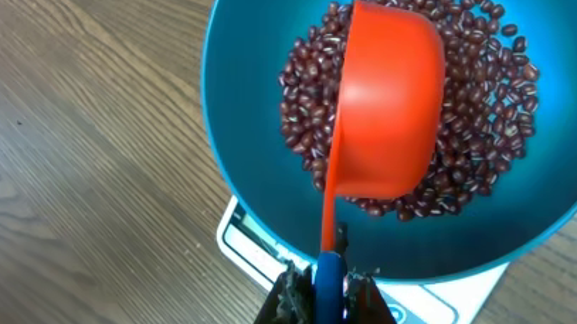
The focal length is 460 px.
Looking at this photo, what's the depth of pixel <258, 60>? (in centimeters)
22.6 centimeters
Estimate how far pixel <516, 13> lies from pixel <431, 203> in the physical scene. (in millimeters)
96 millimeters
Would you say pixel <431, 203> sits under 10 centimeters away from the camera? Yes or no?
no
